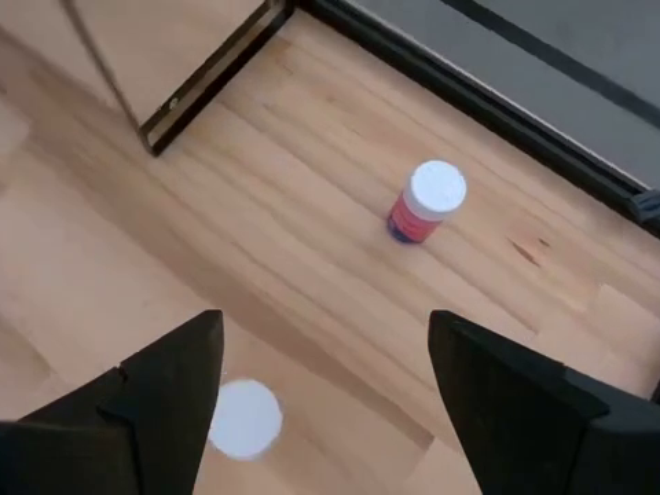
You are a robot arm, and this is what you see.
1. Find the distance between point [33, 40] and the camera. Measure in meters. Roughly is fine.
Approximately 0.35m.
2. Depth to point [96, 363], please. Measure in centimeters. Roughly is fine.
33cm from the camera.
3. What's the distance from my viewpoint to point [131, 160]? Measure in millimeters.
About 377mm from the camera.
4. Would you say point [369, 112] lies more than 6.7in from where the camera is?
Yes
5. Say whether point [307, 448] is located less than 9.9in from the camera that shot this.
No
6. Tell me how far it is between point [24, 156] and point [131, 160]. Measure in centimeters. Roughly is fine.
9cm
